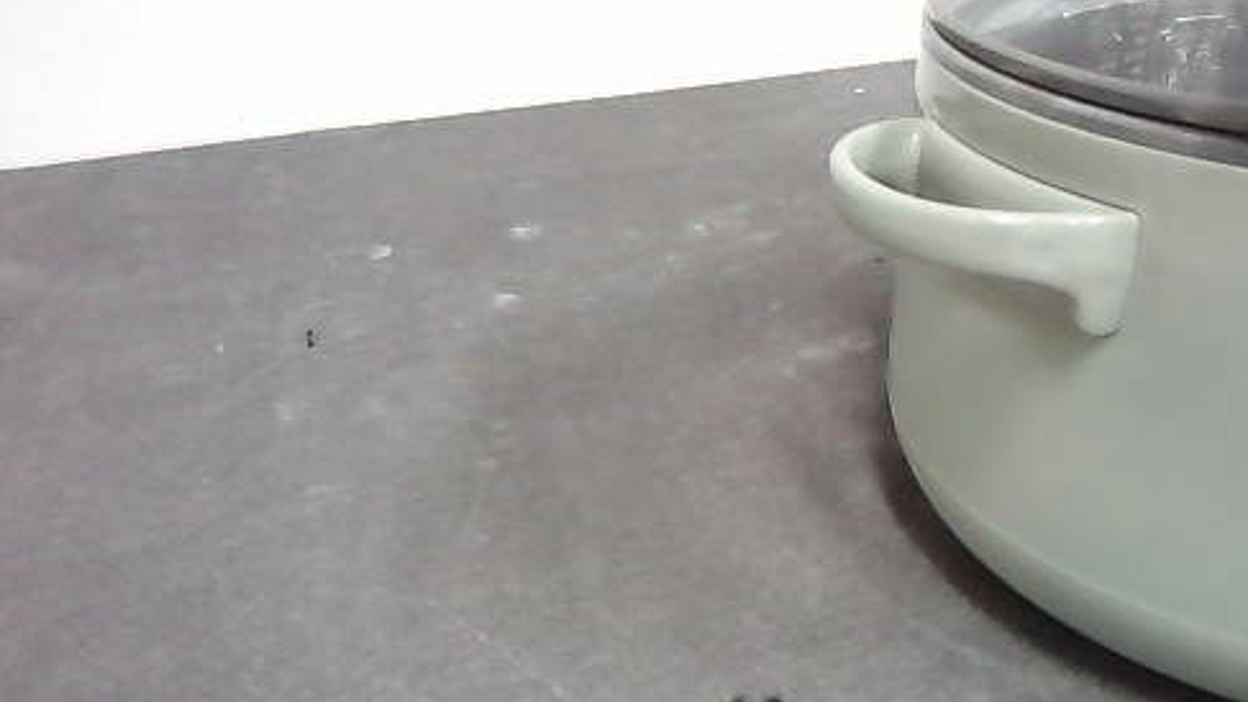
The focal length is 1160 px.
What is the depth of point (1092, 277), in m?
0.216
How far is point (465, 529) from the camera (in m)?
0.350
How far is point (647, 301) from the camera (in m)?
0.476
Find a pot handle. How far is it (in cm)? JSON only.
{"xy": [1057, 239], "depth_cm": 21.2}
